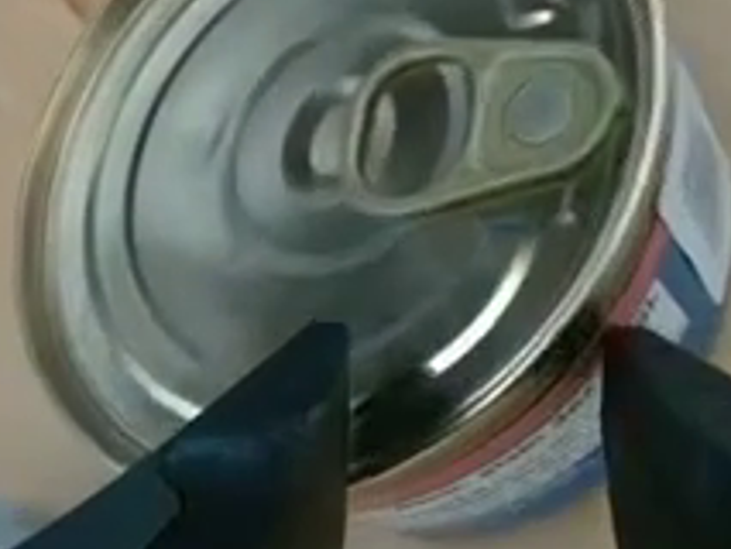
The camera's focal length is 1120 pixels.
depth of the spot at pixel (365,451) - 0.11 meters
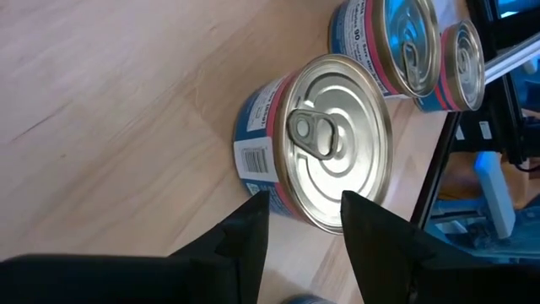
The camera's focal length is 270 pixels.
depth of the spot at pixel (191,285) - 0.04 meters
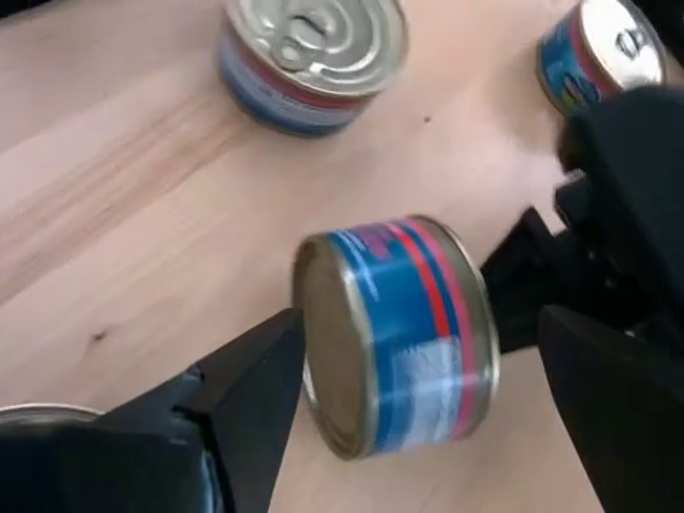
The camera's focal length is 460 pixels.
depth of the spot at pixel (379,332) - 0.13 meters
